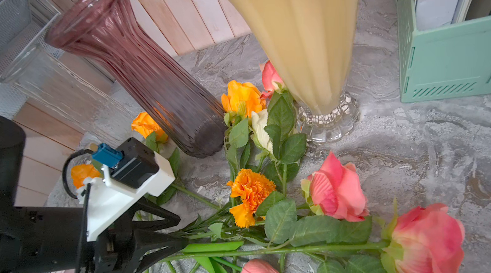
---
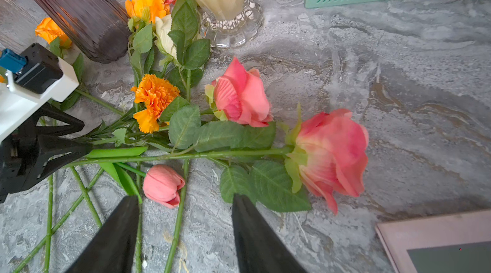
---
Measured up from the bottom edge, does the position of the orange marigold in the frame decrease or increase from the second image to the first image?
Decrease.
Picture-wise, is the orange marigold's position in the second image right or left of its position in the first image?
Left.
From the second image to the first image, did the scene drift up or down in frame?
Down.
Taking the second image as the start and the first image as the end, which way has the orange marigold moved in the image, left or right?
Right.
